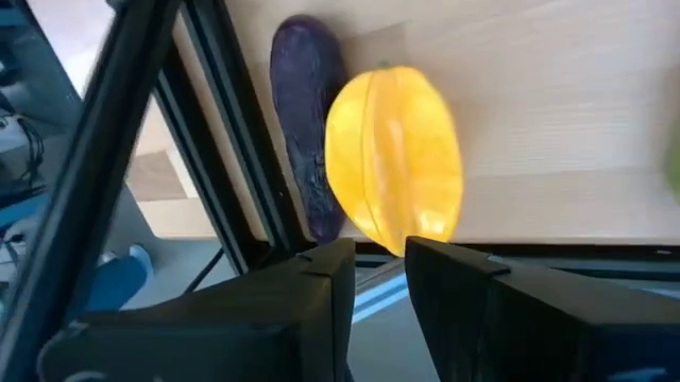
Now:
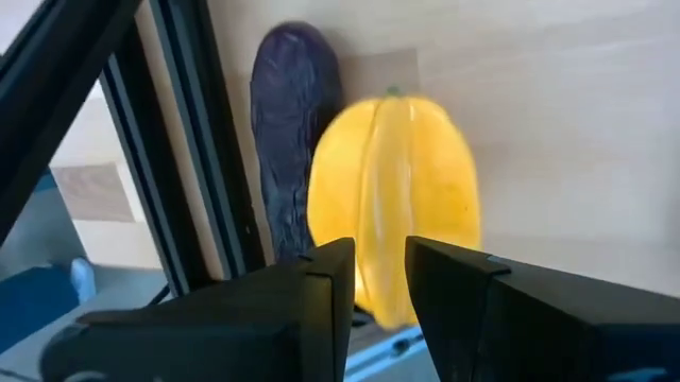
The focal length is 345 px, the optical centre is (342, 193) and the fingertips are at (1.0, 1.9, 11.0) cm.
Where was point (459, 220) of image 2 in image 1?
[444, 165]
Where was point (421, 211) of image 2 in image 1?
[413, 162]
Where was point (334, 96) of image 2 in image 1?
[337, 73]
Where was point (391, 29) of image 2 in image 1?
[381, 8]
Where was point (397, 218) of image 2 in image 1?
[394, 170]
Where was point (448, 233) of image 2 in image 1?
[436, 177]
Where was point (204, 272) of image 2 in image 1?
[250, 235]
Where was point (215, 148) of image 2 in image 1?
[247, 128]
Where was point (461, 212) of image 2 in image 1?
[446, 159]
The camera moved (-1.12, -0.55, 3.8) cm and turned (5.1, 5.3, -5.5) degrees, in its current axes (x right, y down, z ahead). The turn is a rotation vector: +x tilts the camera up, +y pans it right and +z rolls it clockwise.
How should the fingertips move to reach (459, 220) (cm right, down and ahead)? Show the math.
Same point in image 1: (444, 165)
Lens distortion: small
Corrected for the turn = (444, 165) rotated by (-5.1, -5.3, 5.5) degrees = (411, 204)
Shift in x = 411 - 459 = -48 px
Pixels from centre = 411 - 342 = 69 px
Depth = (focal length * move right - pixels from centre * move ahead) / shift = (345 * (-1.12) - 69 * 3.8) / (-48) = (-386.4 - 262.2) / (-48) = -648.6 / (-48) = 13.5 cm
Right of the camera = (x - centre x) * depth / focal length = (459 - 342) * 13.5 / 345 = 4.6 cm
Down from the camera = (y - centre y) * depth / focal length = (220 - 193) * 13.5 / 345 = 1.1 cm
Offset = (right, down, depth) - fingertips = (4.6, 1.1, 13.5) - (1.0, 1.9, 11.0) = (3.6, -0.8, 2.5) cm
Between the fingers? no
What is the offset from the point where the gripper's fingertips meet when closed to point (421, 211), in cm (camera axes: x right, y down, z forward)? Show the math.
Same point in image 1: (413, 162)
Lens distortion: small
Corrected for the turn = (413, 162) rotated by (-5.1, -5.3, 5.5) degrees = (381, 198)
Shift in x = 381 - 421 = -40 px
Pixels from centre = 381 - 342 = 39 px
Depth = (focal length * move right - pixels from centre * move ahead) / shift = (345 * (-1.12) - 39 * 3.8) / (-40) = (-386.4 - 148.2) / (-40) = -534.6 / (-40) = 13.4 cm
Right of the camera = (x - centre x) * depth / focal length = (421 - 342) * 13.4 / 345 = 3.1 cm
Down from the camera = (y - centre y) * depth / focal length = (211 - 193) * 13.4 / 345 = 0.7 cm
Offset = (right, down, depth) - fingertips = (3.1, 0.7, 13.4) - (1.0, 1.9, 11.0) = (2.1, -1.2, 2.4) cm
Between the fingers? no
